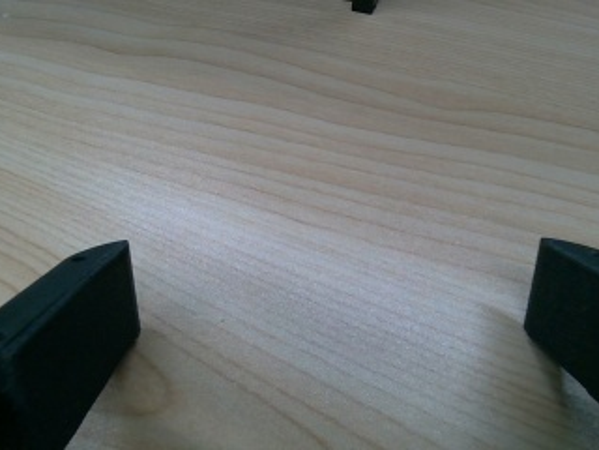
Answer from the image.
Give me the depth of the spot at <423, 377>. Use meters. 0.098
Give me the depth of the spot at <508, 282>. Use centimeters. 11.5
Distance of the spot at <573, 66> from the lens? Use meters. 0.178
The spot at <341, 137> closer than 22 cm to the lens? Yes
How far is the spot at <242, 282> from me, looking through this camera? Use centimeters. 11.2
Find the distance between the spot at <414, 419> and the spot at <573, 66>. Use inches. 6.7
